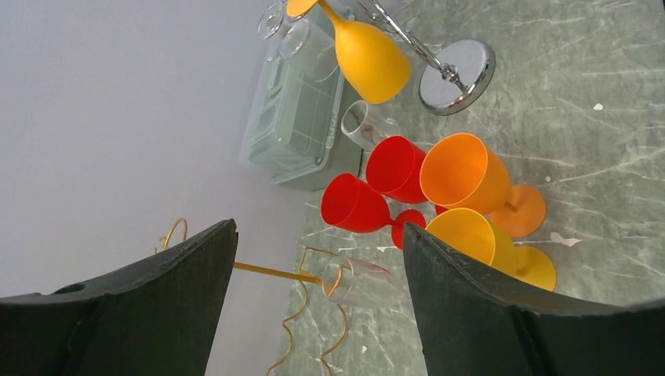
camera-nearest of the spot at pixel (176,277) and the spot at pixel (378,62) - the spot at pixel (176,277)
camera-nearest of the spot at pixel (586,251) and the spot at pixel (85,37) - the spot at pixel (586,251)
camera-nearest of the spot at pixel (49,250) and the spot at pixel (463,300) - the spot at pixel (463,300)
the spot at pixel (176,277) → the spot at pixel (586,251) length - 18 in
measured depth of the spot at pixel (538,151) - 18 in
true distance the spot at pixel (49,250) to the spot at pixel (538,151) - 31 in
